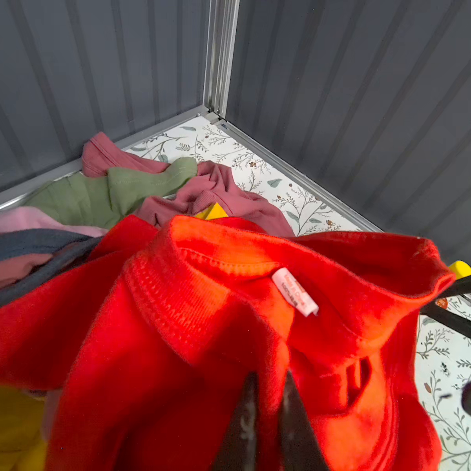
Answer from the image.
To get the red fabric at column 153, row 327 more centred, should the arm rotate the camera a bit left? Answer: yes
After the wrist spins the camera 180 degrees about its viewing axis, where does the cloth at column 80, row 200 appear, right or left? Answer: right
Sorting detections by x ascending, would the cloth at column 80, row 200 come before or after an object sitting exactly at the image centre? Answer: before
